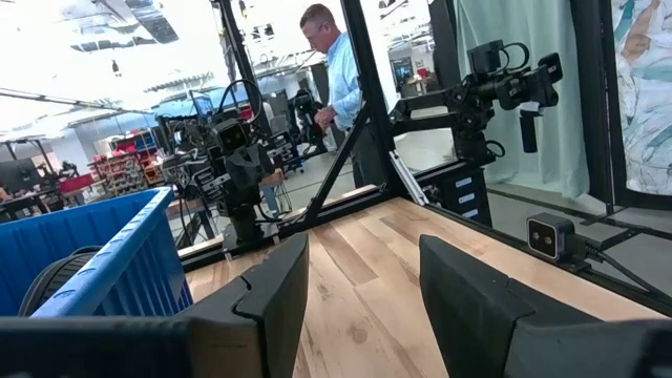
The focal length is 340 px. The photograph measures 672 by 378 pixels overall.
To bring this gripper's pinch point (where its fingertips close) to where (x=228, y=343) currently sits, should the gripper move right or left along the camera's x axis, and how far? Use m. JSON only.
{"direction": "left", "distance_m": 0.024}

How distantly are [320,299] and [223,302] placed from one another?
0.450 metres

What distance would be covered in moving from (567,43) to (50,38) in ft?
19.459

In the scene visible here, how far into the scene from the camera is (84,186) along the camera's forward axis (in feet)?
16.426

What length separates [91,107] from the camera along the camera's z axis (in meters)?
4.832

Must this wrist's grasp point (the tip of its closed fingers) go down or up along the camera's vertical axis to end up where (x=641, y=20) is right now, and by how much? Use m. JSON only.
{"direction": "up", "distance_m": 0.899}

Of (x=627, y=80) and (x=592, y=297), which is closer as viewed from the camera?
(x=592, y=297)

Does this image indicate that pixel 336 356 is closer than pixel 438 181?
Yes

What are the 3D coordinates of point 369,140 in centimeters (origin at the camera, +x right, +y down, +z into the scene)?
(7.8, -13.3, 86.7)

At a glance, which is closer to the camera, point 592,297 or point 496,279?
point 496,279

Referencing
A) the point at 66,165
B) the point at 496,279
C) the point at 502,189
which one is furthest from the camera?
the point at 66,165

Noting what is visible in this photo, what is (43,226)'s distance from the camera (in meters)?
0.503

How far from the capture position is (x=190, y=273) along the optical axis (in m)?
0.729

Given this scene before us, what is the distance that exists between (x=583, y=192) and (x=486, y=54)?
2254mm

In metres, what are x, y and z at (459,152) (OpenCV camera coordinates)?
(0.325, -0.106, 0.912)

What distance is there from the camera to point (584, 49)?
6.826 feet

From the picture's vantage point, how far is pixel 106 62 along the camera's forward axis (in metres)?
4.744

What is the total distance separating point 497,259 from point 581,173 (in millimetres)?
2485

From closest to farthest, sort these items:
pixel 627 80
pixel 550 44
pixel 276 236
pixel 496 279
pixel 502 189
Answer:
pixel 496 279 → pixel 276 236 → pixel 627 80 → pixel 550 44 → pixel 502 189

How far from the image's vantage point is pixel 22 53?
4.441m

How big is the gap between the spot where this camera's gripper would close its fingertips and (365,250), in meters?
0.506

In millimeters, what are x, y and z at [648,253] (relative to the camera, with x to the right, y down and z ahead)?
(1616, 319, 1754)

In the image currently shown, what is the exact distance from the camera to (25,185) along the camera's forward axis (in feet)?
15.664

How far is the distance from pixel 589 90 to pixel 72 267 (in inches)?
106.17

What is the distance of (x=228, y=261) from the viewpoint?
0.730 metres

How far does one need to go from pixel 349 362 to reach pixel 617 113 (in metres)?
2.436

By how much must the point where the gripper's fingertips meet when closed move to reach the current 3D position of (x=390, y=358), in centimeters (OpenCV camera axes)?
(4.3, 15.3, 24.2)
